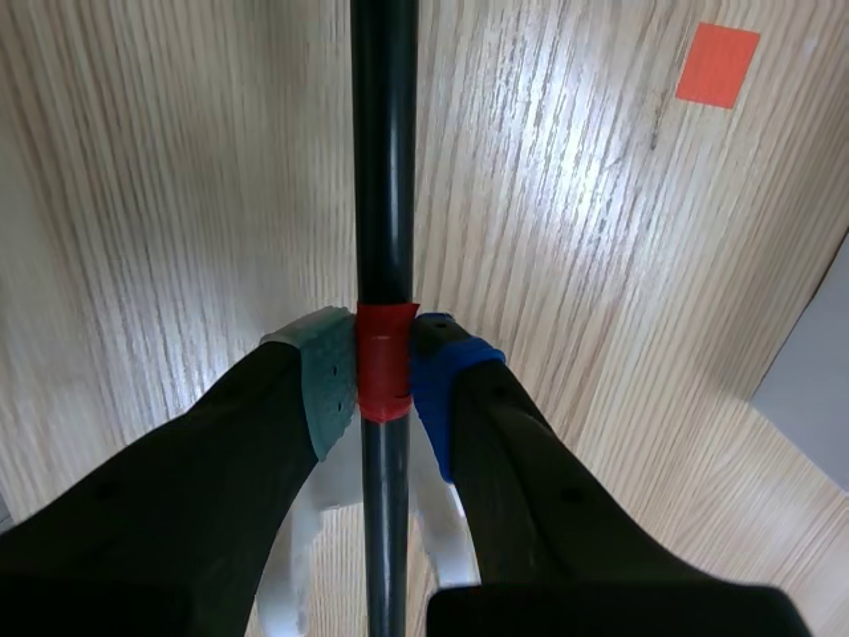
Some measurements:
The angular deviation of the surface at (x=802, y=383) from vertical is 0°.
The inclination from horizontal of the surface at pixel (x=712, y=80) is 0°.
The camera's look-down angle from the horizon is 57°.
